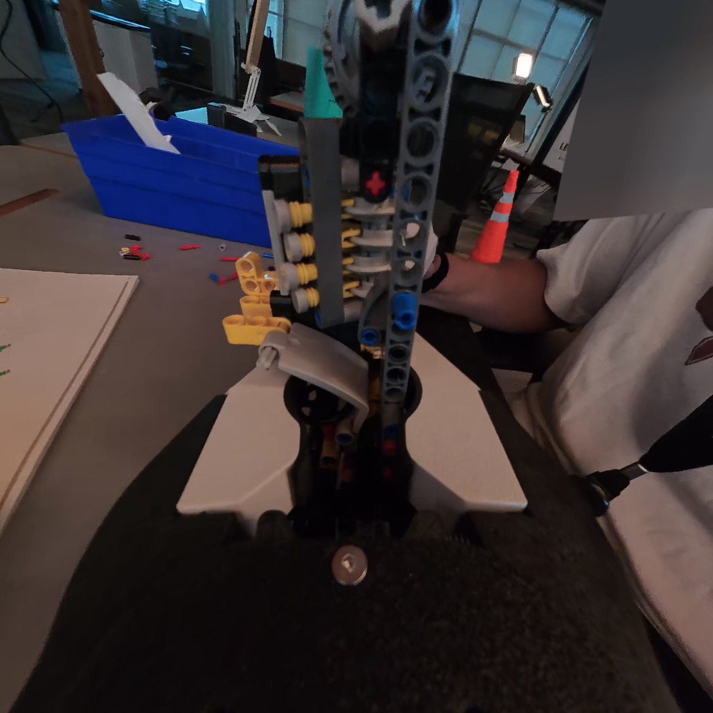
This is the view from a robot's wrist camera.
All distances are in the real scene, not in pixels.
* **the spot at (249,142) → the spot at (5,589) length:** 24.3 inches.
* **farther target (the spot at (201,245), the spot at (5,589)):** The spot at (201,245).
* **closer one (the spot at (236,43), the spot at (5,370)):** The spot at (5,370).
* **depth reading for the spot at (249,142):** 20.6 inches.
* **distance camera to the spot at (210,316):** 12.5 inches.
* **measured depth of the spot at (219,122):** 37.3 inches.
